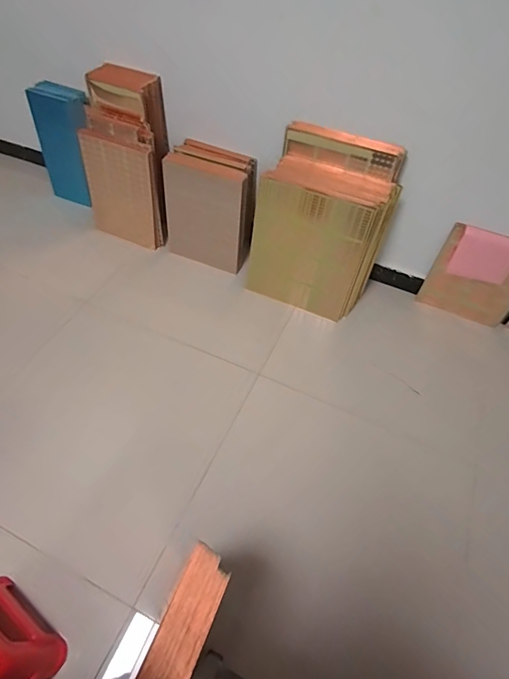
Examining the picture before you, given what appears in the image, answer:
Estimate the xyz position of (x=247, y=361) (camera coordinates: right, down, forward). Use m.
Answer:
(-0.034, 0.103, 1.773)

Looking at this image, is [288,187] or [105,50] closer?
[288,187]

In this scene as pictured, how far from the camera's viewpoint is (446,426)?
1481mm

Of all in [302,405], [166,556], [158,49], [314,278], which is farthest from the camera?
[158,49]

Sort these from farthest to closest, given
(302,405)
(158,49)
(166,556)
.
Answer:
(158,49) → (302,405) → (166,556)

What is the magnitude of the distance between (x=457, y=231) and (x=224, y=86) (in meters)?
1.287

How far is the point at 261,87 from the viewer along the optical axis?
6.055 feet

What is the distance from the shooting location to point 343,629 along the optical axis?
1.104m

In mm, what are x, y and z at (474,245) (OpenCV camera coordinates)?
(825, -352, 1452)

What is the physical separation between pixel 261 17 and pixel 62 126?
100.2 centimetres

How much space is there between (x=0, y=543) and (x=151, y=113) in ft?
5.429

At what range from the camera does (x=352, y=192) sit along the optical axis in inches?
53.69

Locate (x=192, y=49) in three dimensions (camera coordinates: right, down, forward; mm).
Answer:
(-282, -1313, 1760)

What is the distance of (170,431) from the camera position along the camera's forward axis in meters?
1.442

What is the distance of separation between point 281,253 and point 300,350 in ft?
1.497

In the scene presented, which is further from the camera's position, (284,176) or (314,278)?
(314,278)

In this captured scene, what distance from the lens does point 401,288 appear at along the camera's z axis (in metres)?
1.748

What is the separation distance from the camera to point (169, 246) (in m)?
1.840

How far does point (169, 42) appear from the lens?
1.749 metres

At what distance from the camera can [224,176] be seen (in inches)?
61.06

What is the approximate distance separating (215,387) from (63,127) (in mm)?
1418

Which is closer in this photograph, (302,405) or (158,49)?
(302,405)

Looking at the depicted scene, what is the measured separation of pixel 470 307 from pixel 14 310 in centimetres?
220.1
